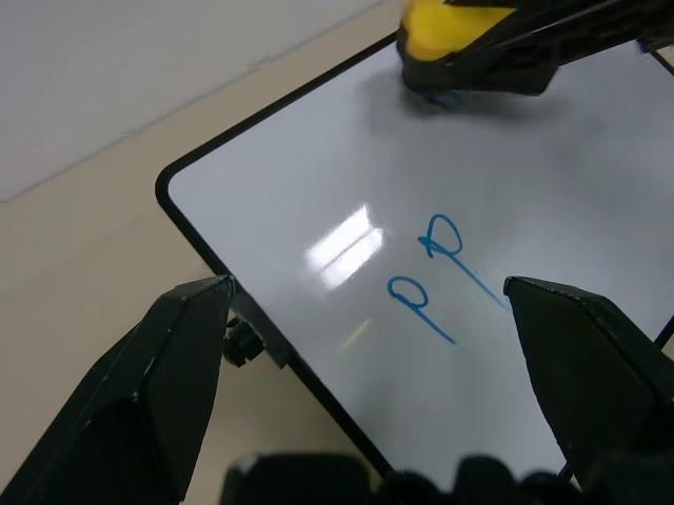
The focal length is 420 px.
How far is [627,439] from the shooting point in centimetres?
6.4

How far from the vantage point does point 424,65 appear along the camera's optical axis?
161 mm

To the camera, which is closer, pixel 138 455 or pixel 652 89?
pixel 138 455

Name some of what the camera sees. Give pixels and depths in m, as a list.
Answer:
- small black knob (241, 341): 0.152 m

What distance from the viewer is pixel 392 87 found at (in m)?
0.202

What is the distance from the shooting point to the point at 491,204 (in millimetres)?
194

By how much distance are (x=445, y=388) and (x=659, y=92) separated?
0.224 metres

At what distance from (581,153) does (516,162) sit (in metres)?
0.041

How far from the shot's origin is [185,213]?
16.5 centimetres

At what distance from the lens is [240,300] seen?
0.157m

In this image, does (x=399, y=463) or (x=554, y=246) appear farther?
(x=554, y=246)

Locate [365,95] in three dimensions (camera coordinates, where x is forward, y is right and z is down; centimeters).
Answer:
(19.8, 1.4, -7.7)

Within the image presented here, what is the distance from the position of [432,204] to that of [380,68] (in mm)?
75

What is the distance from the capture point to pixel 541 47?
0.467 feet

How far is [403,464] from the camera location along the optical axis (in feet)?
0.500

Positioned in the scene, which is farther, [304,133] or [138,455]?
[304,133]

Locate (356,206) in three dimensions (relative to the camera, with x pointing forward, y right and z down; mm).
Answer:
(180, 9, -21)

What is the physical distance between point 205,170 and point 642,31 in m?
0.163
